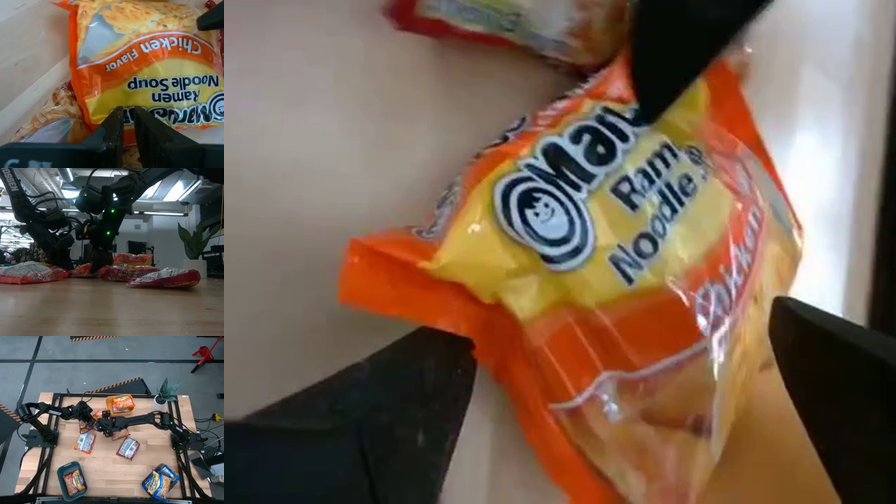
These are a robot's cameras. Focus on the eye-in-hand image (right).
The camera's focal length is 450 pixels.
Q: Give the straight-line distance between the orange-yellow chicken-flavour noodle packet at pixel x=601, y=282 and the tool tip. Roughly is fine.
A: ~2 centimetres.
